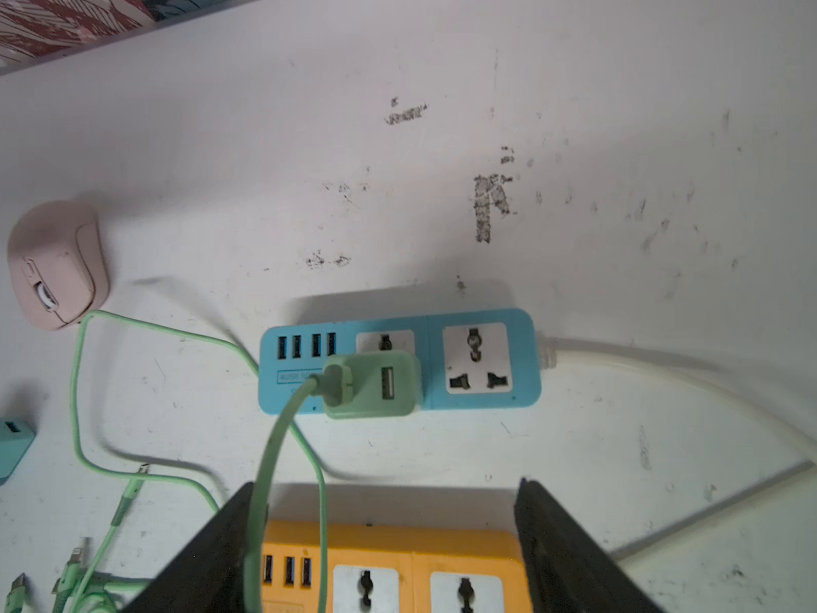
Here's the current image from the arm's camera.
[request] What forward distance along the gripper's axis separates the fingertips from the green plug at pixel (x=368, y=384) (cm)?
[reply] Around 5.2 centimetres forward.
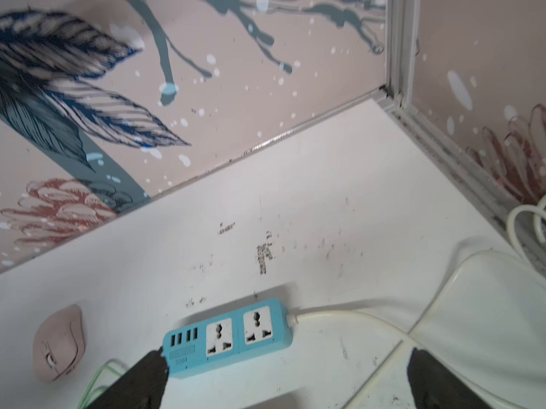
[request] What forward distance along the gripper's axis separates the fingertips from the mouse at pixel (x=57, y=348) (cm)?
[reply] Around 18.1 centimetres forward.
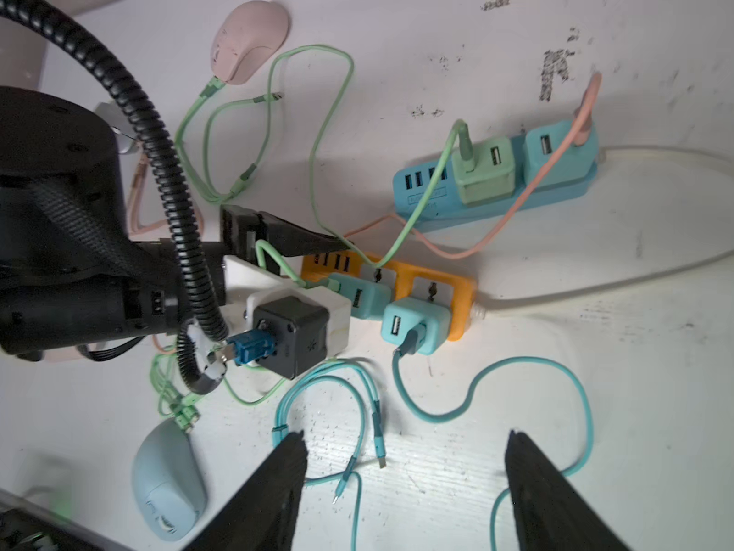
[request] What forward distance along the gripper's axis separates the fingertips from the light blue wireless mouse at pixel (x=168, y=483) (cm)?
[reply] Around 12.5 centimetres forward.
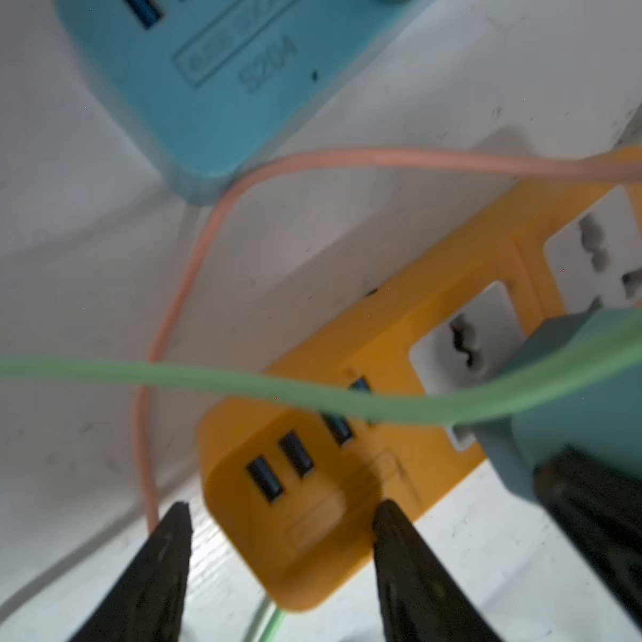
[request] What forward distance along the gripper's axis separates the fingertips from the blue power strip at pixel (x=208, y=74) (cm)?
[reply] Around 2.4 centimetres forward.
